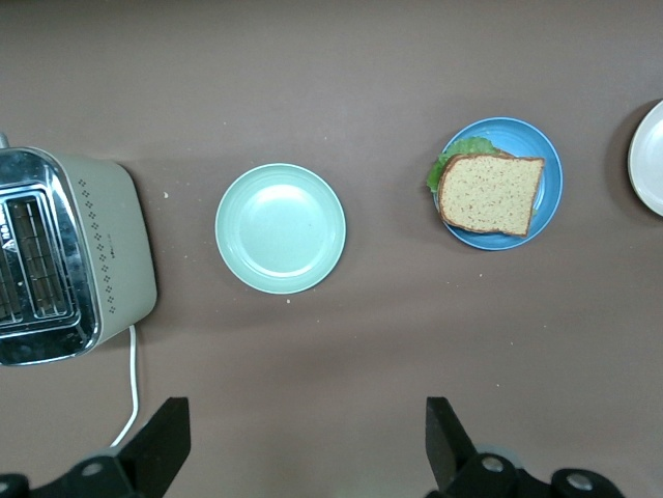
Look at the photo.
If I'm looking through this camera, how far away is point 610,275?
0.653 m
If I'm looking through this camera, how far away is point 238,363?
0.666 m
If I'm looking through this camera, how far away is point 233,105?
0.612 m
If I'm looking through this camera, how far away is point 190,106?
0.612 m
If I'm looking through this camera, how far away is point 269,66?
0.606 m
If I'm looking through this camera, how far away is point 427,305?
0.657 m
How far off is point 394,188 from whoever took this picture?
0.633 m
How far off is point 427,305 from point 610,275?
0.306 m
